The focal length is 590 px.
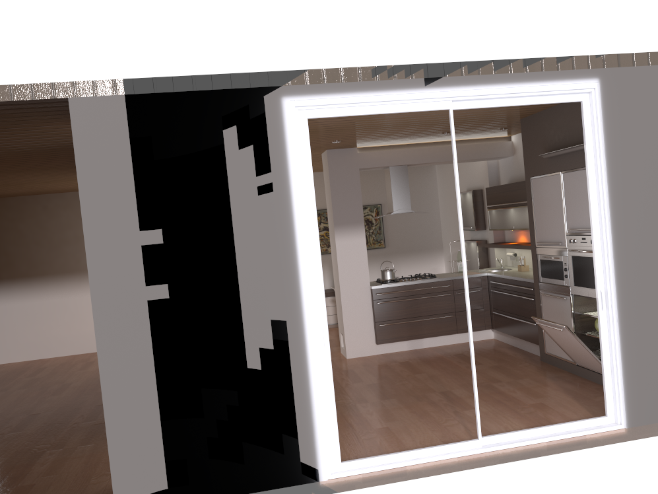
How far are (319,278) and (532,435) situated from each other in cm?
200

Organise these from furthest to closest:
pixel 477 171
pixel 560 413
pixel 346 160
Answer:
pixel 477 171 → pixel 346 160 → pixel 560 413

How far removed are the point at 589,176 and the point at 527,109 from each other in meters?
1.69

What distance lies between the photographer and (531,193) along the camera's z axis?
639 cm

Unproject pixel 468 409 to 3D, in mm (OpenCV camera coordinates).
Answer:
(1242, 1438, 5190)

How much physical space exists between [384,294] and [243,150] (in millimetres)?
4085

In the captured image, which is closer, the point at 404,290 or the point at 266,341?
the point at 266,341

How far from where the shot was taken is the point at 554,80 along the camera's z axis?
4254mm

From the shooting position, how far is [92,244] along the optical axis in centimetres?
373

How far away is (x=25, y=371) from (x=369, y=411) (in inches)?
236

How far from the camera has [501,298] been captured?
24.5 ft

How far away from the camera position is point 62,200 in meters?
9.70

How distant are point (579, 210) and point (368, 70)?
2765 millimetres

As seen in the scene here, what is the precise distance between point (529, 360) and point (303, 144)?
4093 millimetres

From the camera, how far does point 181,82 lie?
3.80 meters

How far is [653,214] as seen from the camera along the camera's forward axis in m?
4.42

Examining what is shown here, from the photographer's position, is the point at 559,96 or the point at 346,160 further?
the point at 346,160

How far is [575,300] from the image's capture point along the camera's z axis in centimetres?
585

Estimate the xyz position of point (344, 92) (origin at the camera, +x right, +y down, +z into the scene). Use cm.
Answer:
(10, -105, 399)

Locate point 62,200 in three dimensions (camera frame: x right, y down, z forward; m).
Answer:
(-4.41, -0.77, 9.70)

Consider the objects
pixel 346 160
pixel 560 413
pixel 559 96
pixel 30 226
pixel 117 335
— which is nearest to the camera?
pixel 117 335

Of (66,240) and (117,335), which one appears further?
(66,240)

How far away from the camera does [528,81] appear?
166 inches
